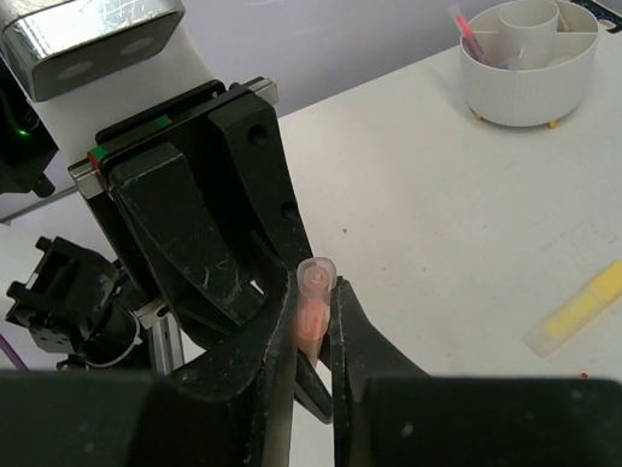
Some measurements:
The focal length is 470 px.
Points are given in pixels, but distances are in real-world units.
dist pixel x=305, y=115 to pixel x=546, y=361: 46 cm
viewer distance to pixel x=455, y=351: 42 cm
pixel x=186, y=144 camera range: 16 cm
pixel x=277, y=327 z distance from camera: 10 cm
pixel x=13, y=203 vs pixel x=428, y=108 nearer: pixel x=428, y=108
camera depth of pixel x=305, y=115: 69 cm
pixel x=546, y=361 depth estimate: 39 cm
